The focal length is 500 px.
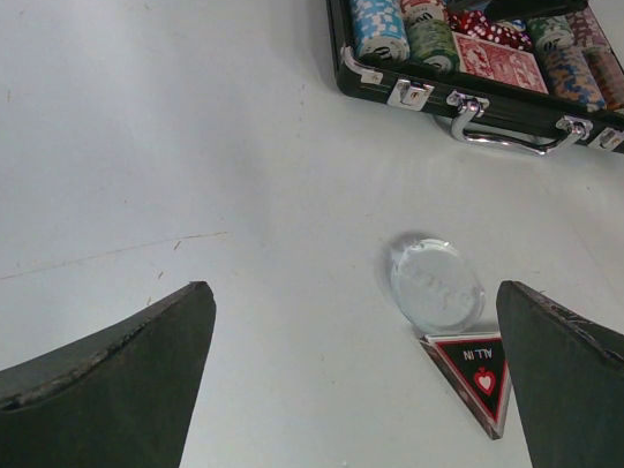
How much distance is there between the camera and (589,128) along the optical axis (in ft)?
1.279

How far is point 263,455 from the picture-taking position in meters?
0.238

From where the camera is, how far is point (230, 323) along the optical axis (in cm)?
26.5

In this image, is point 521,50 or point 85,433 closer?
point 85,433

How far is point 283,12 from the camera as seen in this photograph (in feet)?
1.306

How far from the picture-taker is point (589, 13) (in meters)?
0.466

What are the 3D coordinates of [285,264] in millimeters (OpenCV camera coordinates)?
(-15, 18, 291)

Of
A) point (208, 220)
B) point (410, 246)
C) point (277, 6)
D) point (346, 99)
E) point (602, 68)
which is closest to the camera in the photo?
point (208, 220)

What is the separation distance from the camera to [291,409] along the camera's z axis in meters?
0.252

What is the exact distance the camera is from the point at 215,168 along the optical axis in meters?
0.308

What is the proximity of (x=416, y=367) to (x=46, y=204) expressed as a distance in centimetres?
21.8

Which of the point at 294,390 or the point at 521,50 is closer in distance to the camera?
the point at 294,390

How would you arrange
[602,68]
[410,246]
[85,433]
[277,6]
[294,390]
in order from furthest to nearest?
[602,68]
[277,6]
[410,246]
[294,390]
[85,433]

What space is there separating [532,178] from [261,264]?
0.245 metres

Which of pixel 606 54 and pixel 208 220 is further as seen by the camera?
pixel 606 54

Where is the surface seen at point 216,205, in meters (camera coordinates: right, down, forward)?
(-0.055, -0.017, 0.297)

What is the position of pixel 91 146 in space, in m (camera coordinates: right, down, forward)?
(-0.123, -0.049, 0.291)

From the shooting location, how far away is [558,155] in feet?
1.380

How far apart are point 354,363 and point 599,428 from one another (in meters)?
0.198

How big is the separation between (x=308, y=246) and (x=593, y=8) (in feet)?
1.775

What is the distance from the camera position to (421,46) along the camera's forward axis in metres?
0.364

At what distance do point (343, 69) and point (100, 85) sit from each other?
15.5 centimetres

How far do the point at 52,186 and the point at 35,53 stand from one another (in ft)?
0.312
